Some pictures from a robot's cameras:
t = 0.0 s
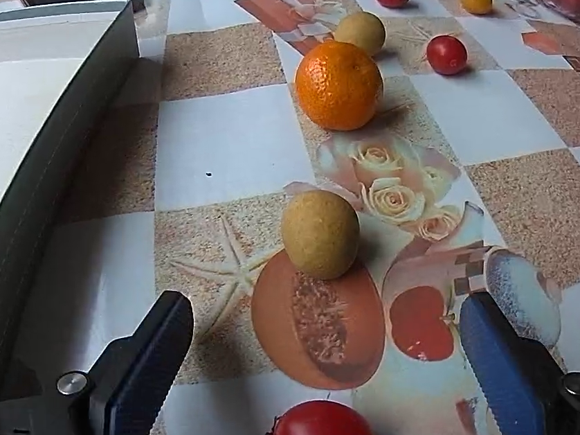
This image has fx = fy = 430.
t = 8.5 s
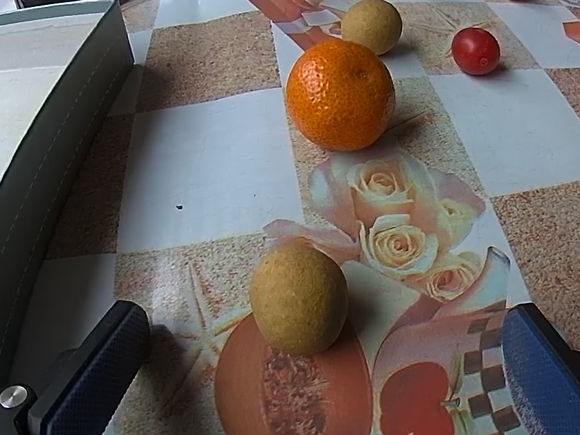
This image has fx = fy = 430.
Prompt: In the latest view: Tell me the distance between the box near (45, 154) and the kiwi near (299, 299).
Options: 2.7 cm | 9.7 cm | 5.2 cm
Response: 9.7 cm

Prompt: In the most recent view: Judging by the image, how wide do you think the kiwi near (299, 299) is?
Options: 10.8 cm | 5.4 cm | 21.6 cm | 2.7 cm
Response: 2.7 cm

